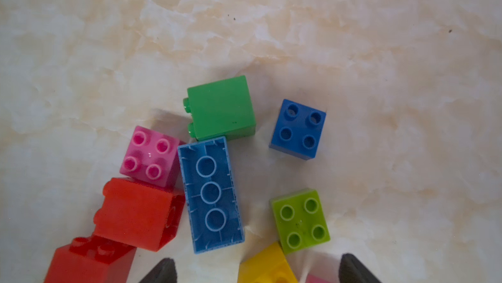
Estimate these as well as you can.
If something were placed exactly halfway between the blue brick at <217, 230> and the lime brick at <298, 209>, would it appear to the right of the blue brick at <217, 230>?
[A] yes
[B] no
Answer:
[A]
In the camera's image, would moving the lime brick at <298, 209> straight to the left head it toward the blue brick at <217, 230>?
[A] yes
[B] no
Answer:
[A]
